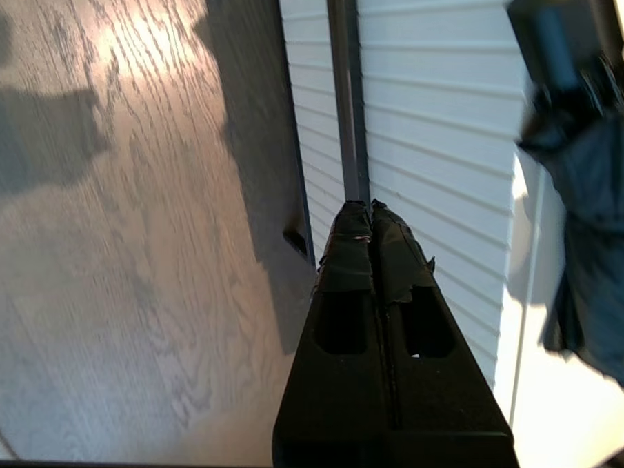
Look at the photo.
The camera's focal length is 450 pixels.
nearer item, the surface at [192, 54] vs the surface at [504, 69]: The surface at [504, 69].
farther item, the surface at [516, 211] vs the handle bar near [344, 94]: The handle bar near [344, 94].
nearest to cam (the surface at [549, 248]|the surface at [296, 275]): The surface at [549, 248].
